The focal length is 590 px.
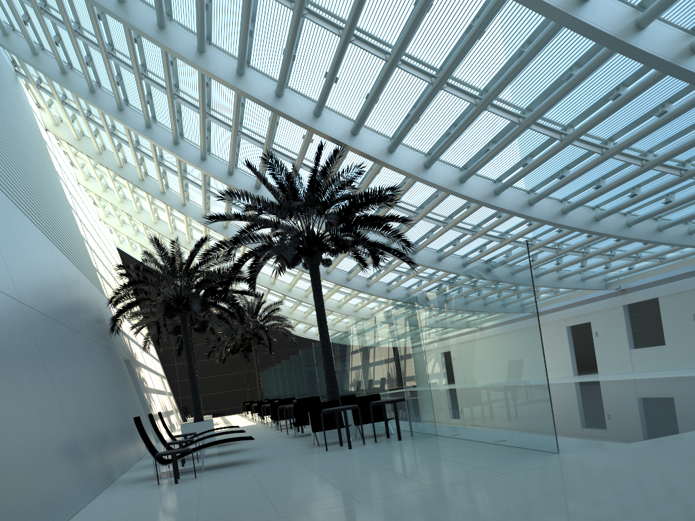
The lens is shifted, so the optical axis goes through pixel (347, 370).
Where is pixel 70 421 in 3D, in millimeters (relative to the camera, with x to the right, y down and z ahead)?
(-4476, 827, 9575)

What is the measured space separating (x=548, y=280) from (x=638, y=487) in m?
18.0

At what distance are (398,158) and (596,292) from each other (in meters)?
12.3

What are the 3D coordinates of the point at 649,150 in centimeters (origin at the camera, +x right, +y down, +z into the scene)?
(626, -456, 1224)

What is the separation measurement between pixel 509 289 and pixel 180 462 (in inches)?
332

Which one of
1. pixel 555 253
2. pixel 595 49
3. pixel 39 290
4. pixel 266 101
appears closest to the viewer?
pixel 595 49

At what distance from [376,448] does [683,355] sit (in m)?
14.9

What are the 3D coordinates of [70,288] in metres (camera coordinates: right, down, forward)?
(-6.89, -2.04, 14.73)

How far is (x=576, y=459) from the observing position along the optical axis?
6674 millimetres

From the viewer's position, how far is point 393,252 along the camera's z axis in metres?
14.6

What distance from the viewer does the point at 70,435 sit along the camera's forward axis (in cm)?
920

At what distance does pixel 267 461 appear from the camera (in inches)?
425

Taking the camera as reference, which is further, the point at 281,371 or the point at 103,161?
the point at 281,371

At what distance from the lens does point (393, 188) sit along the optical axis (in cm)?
1364

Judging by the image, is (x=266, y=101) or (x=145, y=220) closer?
(x=266, y=101)

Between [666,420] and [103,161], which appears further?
[103,161]

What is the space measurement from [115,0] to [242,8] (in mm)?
3676

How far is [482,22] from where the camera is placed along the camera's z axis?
933 cm

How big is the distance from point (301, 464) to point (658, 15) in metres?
8.39

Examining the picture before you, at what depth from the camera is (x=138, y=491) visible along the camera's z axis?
30.5 ft

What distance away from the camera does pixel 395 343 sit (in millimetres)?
12679

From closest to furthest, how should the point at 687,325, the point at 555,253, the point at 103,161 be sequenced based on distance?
the point at 555,253
the point at 687,325
the point at 103,161

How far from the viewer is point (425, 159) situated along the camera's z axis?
14324mm
